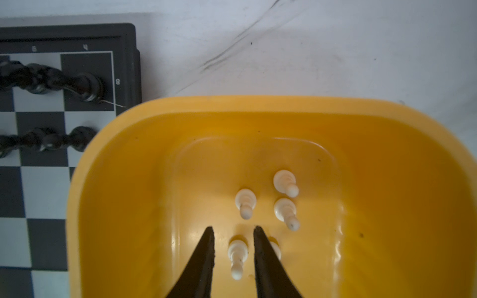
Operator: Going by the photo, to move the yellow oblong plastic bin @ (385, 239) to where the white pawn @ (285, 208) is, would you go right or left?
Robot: Left
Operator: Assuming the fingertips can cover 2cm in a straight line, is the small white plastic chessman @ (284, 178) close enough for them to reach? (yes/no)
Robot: No
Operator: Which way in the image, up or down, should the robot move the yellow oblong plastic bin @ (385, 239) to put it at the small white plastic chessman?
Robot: Up
